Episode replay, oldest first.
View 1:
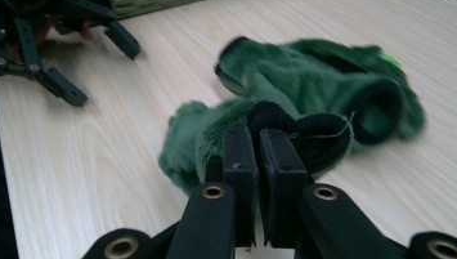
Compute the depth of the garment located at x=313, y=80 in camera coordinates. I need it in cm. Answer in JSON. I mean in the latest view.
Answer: {"estimate_cm": 23}
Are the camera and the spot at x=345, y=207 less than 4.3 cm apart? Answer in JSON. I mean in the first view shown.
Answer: {"estimate": false}
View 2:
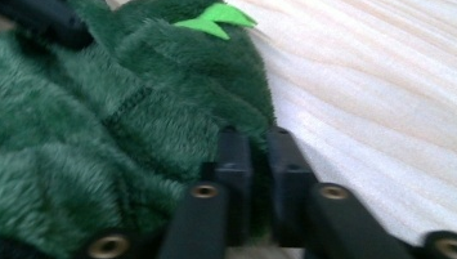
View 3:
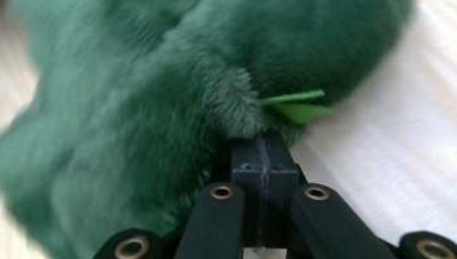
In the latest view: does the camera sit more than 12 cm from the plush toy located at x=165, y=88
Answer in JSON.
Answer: {"estimate": false}
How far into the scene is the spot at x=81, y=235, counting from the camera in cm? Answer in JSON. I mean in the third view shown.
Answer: {"estimate_cm": 8}
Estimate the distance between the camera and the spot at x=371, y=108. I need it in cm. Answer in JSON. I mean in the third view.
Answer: {"estimate_cm": 12}
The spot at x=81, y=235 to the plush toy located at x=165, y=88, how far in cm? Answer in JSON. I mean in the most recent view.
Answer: {"estimate_cm": 5}
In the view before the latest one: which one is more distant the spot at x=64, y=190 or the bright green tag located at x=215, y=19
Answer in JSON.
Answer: {"estimate": "bright green tag located at x=215, y=19"}
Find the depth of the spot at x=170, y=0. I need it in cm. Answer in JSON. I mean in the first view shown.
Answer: {"estimate_cm": 38}
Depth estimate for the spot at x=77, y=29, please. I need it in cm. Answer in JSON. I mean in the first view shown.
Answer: {"estimate_cm": 31}
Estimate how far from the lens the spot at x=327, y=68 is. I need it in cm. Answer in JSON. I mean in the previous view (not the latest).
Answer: {"estimate_cm": 13}
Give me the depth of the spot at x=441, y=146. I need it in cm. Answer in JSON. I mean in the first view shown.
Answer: {"estimate_cm": 25}
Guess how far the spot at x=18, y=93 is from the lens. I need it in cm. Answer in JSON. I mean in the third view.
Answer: {"estimate_cm": 17}
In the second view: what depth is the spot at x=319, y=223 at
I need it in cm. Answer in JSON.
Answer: {"estimate_cm": 6}
